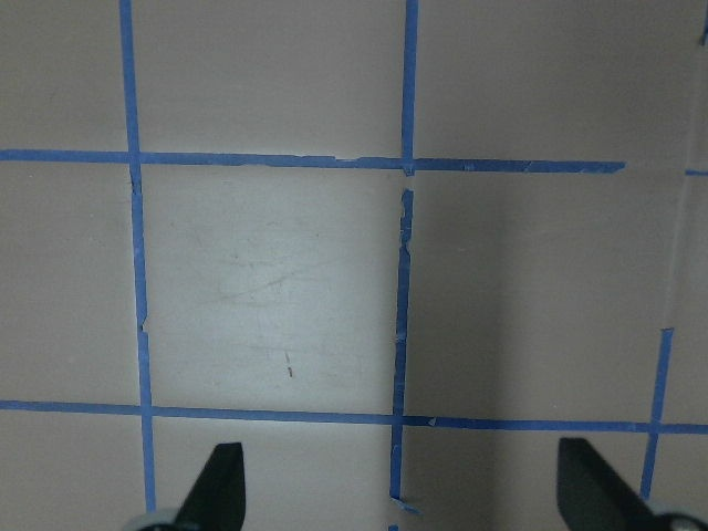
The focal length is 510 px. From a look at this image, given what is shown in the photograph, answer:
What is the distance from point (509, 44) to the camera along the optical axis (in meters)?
0.42

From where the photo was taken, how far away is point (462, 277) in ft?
1.51

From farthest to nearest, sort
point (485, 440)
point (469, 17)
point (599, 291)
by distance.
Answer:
point (485, 440), point (599, 291), point (469, 17)

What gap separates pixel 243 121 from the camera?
440 millimetres

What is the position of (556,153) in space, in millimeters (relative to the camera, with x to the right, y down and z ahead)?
(171, -98, 438)

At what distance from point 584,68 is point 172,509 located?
560 millimetres

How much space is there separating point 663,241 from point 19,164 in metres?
0.57

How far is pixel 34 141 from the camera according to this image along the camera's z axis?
1.472ft

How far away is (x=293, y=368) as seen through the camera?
0.48 metres

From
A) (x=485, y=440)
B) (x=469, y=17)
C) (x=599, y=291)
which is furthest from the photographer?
(x=485, y=440)

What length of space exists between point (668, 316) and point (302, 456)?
36.3 centimetres

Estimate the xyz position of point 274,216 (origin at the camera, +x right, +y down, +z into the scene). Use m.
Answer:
(-0.073, -0.045, 0.455)

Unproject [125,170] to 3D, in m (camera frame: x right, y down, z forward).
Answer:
(-0.204, -0.085, 0.451)

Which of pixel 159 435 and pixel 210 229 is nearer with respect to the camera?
pixel 210 229

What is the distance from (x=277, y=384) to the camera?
19.06 inches

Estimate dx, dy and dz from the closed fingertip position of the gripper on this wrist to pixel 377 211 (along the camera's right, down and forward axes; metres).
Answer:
(0.006, -0.107, 0.291)

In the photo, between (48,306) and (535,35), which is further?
(48,306)

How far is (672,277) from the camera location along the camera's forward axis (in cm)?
45.4

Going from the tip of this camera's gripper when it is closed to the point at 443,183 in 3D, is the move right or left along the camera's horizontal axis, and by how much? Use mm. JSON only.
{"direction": "right", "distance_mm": 62}

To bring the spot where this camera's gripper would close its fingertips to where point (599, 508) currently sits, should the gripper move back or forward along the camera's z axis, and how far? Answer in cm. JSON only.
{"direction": "back", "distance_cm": 4.1}

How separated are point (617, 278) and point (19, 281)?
1.784ft

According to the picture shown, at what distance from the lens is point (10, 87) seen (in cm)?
44.1

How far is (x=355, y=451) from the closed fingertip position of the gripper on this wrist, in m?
0.35

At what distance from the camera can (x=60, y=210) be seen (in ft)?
1.51

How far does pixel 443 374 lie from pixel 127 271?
0.30 m

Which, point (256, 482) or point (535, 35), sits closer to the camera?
point (535, 35)

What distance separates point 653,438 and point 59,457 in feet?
1.89
